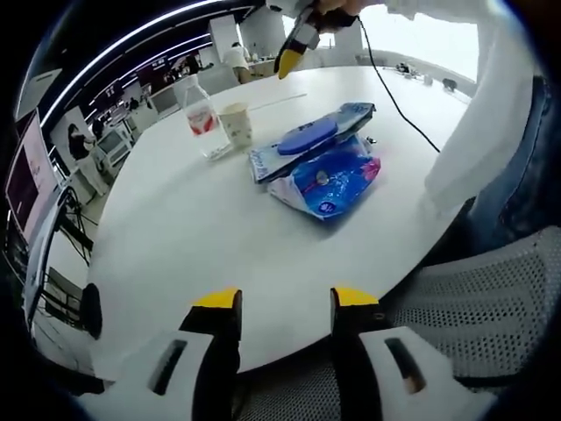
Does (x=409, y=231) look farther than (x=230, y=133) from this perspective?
No

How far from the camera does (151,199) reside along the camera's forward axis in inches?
12.01

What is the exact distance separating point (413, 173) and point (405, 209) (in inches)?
3.33

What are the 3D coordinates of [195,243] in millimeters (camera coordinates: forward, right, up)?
(220, -118, -45)

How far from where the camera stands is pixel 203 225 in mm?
238

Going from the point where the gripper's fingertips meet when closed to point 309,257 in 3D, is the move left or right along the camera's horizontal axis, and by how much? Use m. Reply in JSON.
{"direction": "right", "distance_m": 0.027}

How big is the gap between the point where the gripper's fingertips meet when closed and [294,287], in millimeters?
53

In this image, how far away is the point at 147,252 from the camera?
0.726 ft

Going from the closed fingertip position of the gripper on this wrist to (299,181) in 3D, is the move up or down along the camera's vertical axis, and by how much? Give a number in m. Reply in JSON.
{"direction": "up", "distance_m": 0.080}

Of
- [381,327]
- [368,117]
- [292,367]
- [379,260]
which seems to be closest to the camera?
[381,327]

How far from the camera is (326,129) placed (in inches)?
10.25

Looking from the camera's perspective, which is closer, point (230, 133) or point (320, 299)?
point (320, 299)

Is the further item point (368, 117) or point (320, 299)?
point (368, 117)

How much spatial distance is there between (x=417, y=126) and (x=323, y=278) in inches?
17.02

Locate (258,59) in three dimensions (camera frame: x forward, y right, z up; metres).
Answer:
(2.349, -0.474, 2.535)

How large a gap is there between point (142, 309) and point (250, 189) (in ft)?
0.78

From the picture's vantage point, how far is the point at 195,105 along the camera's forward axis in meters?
0.26

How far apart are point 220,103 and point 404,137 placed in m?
0.72

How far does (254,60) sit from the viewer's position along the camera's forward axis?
2354mm

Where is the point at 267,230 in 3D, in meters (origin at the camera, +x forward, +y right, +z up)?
(0.217, -0.022, -0.025)

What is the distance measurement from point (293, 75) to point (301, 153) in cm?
91.0

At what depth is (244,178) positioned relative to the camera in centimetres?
28.8

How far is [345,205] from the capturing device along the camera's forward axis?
20.5cm

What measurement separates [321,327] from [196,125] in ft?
1.15

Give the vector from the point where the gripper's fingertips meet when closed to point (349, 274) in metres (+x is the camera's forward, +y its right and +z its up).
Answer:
(0.043, 0.065, -0.015)

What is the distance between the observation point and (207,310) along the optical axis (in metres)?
0.08

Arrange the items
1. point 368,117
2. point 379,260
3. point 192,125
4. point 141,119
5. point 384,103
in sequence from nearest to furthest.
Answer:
point 379,260, point 368,117, point 192,125, point 384,103, point 141,119
